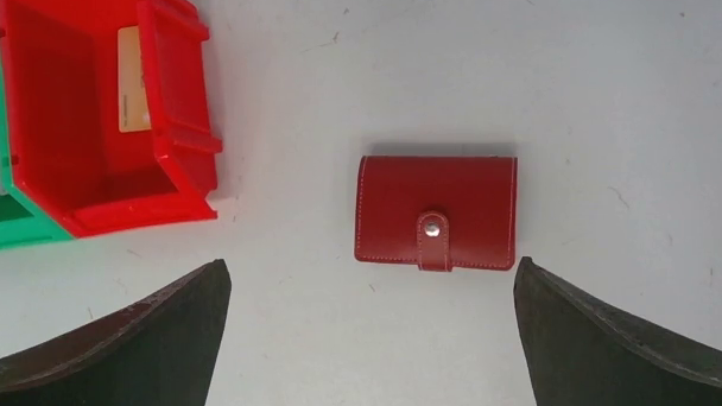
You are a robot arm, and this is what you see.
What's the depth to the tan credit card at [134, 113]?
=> 41 cm
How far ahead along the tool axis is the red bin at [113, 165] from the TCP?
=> 22 cm
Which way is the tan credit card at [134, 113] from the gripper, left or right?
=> left
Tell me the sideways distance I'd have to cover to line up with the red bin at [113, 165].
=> left 21 cm
